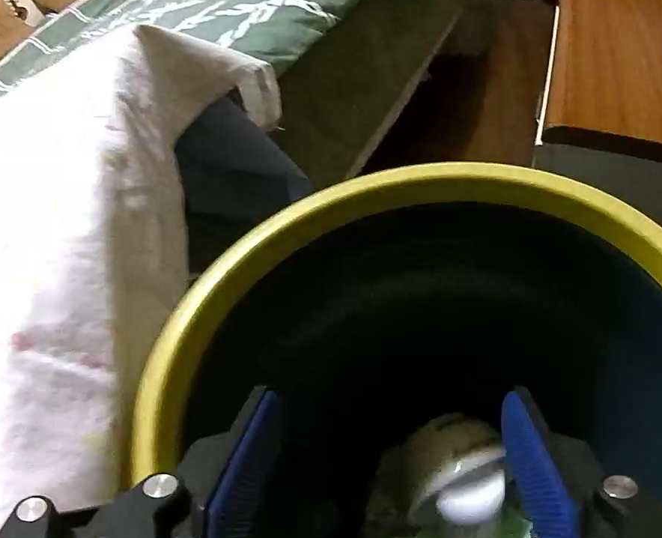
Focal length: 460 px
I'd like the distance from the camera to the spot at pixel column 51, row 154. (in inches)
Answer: 9.0
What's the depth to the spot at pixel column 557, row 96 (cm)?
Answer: 45.5
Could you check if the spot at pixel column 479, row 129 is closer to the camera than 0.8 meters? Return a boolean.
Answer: False
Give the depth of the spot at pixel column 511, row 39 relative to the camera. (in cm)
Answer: 189.5
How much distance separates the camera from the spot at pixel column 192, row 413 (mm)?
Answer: 178
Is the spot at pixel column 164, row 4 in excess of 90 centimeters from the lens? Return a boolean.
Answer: True
